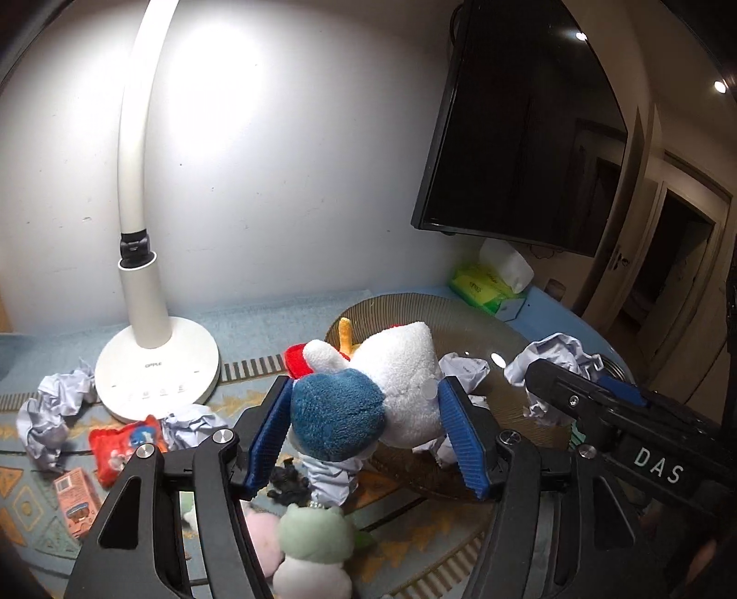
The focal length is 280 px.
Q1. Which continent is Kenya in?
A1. Africa

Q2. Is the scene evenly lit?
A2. No, bright near the lamp, dim at right

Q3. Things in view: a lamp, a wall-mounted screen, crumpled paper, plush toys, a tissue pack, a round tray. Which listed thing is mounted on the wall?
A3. Screen

Q4. Is the white plush toy at column 396, row 383 at a shallower depth than the surface at column 394, row 269? Return JSON.
A4. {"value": true}

Q5. Determine the distance from the white plush toy at column 396, row 383 to the white desk lamp at column 157, row 364. [inches] Return JSON.
A5. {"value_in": 10.5}

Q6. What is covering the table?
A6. A patterned blue cloth

Q7. Check whether the distance from the camera to the white desk lamp at column 157, row 364 is below 14 inches. Return JSON.
A7. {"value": true}

